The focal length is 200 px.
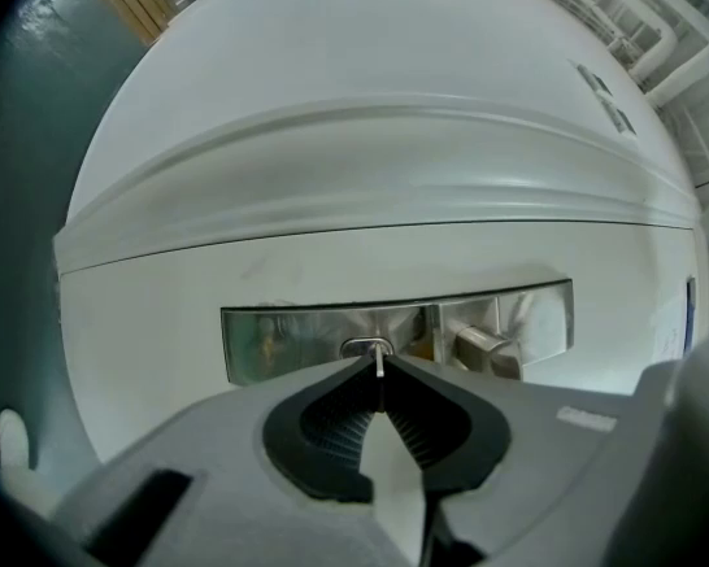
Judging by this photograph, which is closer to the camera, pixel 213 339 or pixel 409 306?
pixel 409 306

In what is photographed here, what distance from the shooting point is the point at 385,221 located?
141 mm

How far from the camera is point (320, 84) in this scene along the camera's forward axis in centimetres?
14.0

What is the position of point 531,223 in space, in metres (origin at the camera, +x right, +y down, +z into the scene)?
(0.159, -0.051, 0.131)

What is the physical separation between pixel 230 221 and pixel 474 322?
0.21 metres

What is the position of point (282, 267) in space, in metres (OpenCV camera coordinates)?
(-0.056, -0.011, 0.147)

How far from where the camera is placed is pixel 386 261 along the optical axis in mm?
141

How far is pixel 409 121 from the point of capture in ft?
0.42

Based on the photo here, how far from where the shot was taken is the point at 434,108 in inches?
4.94

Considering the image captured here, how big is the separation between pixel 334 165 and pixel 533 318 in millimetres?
207

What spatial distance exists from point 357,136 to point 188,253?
0.19m

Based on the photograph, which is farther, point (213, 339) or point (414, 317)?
point (213, 339)

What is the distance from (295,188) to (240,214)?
0.05m

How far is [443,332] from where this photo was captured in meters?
0.13

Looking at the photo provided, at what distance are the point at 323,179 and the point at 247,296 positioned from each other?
112mm

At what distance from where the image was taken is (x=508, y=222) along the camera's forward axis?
13.4 centimetres

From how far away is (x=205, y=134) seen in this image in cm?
14.8

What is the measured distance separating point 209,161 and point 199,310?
144 mm

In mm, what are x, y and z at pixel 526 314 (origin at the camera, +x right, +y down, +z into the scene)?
(137, 29, 125)

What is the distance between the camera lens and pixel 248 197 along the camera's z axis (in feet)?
0.49
